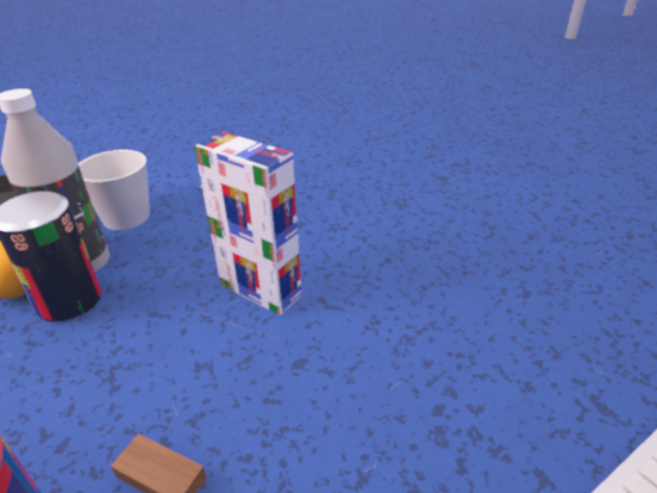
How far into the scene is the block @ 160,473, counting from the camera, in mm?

350 mm

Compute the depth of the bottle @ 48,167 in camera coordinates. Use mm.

478 mm

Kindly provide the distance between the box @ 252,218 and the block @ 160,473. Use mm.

218 mm

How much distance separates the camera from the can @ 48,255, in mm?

448 mm

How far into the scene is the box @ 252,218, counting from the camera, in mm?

446 mm

